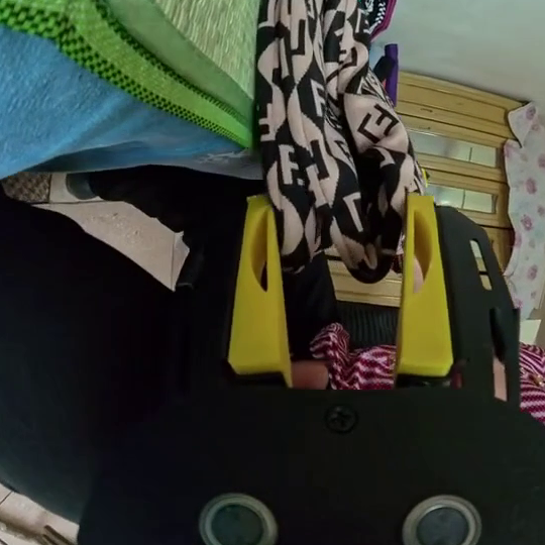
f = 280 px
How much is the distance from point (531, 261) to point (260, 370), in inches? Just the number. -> 99.6
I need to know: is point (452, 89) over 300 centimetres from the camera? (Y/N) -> N
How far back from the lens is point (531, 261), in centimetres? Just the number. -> 161.3
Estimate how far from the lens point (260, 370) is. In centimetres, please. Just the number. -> 7.2
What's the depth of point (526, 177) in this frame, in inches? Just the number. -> 59.5
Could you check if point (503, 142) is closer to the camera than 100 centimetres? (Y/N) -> N
